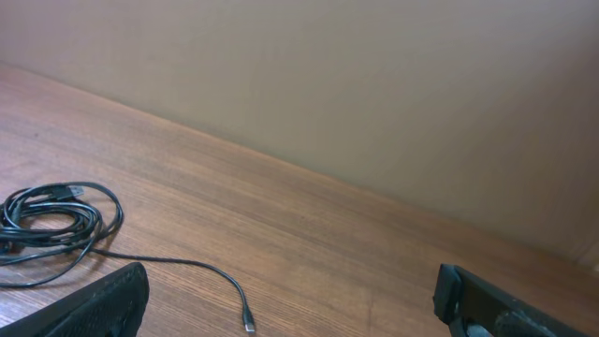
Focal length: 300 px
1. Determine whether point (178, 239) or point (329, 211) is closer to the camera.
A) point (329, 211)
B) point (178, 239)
B) point (178, 239)
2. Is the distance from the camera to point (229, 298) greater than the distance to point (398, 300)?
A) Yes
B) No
B) No
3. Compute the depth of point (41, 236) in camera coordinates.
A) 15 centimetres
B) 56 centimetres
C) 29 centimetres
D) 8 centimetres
C) 29 centimetres
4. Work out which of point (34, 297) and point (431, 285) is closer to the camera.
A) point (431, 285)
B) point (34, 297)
B) point (34, 297)
